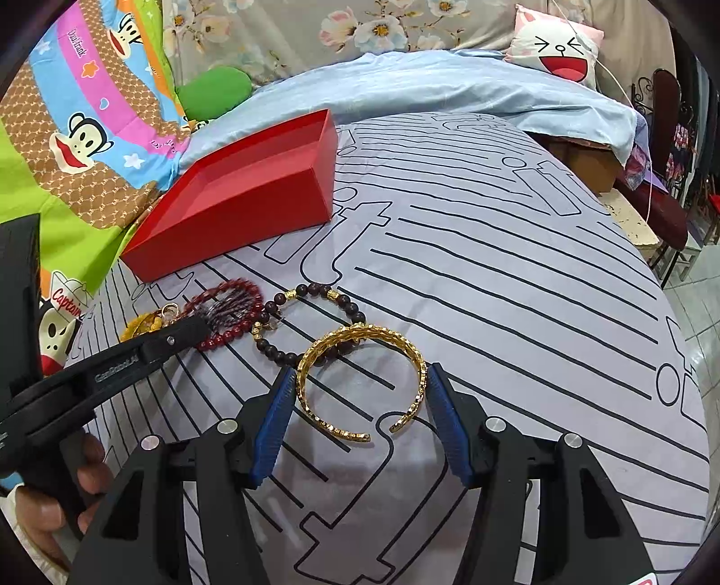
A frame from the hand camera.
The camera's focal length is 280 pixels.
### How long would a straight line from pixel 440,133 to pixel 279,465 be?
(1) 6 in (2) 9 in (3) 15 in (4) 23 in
(3)

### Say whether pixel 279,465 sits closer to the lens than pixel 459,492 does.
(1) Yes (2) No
(2)

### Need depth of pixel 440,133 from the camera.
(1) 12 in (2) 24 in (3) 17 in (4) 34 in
(1)

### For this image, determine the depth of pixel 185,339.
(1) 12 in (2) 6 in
(2)

